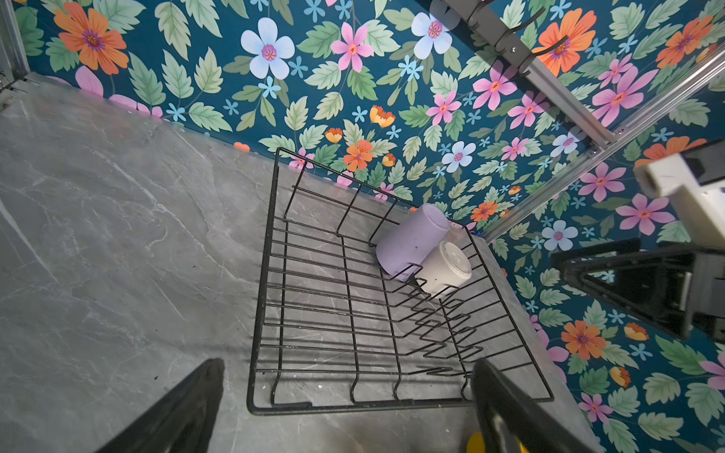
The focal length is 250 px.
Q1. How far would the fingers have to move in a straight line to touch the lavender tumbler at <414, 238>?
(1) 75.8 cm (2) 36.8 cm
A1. 2

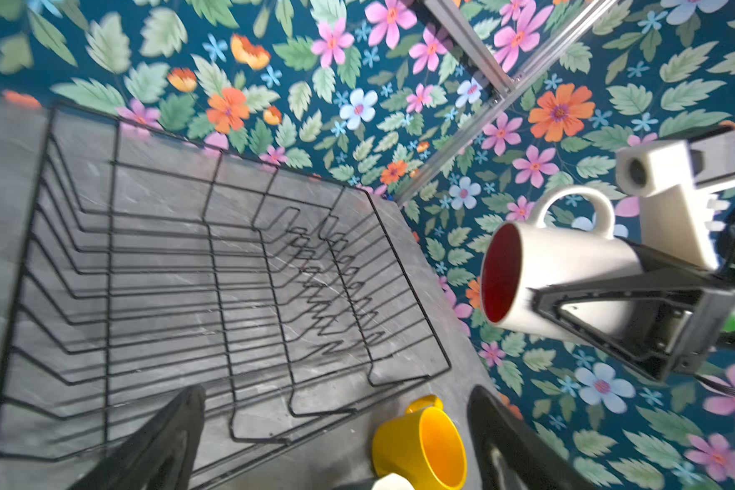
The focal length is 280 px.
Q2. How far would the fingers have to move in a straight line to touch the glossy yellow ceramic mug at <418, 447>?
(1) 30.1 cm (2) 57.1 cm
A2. 1

